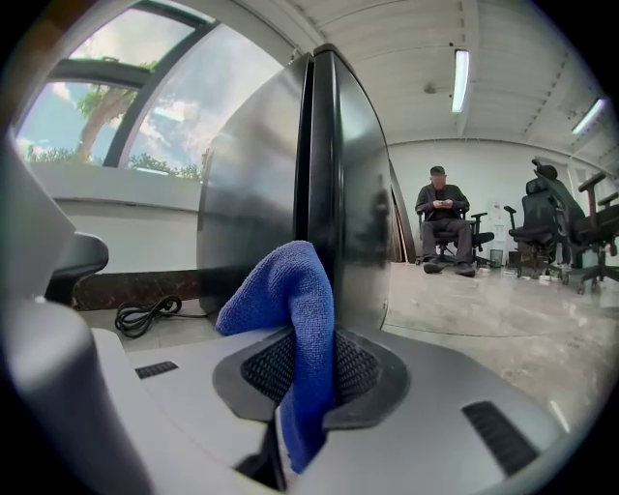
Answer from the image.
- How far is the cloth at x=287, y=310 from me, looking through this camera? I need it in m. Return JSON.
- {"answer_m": 0.094}
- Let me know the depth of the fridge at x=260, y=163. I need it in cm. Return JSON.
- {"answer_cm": 14.6}
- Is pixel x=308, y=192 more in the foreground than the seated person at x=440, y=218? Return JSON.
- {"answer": true}
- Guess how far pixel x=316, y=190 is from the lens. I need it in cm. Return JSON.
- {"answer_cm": 10.6}
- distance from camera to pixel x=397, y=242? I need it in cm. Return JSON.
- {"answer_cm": 212.8}
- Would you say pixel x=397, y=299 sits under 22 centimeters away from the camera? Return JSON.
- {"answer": false}
